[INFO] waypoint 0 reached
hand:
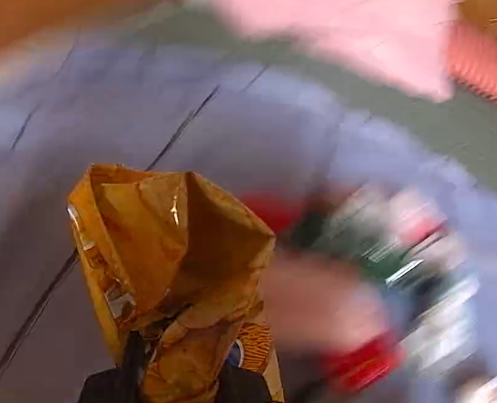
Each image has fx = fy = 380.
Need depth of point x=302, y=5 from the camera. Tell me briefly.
Approximately 64.5cm.
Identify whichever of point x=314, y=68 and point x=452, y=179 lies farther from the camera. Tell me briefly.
Point x=314, y=68 is the farther one.
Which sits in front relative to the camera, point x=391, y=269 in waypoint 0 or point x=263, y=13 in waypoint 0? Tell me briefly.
It looks like point x=391, y=269 in waypoint 0 is nearer.
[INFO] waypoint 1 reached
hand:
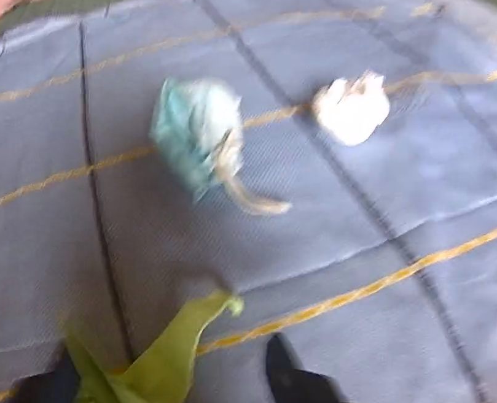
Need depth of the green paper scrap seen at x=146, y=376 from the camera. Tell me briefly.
It's roughly 16.5cm from the lens.
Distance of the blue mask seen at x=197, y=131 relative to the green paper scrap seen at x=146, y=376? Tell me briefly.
I get 15.6cm.
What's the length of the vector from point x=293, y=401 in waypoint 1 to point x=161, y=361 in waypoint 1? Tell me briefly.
It's about 10.3cm.
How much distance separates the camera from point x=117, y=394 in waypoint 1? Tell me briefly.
About 14.4cm.
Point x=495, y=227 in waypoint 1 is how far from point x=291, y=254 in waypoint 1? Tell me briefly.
Around 15.2cm, point to point.
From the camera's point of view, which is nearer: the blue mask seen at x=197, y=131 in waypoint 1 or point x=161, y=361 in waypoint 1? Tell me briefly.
That would be point x=161, y=361 in waypoint 1.
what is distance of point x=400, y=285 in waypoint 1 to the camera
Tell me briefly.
Looks like 20.0cm.
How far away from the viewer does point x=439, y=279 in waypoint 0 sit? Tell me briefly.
Roughly 28.4cm from the viewpoint.
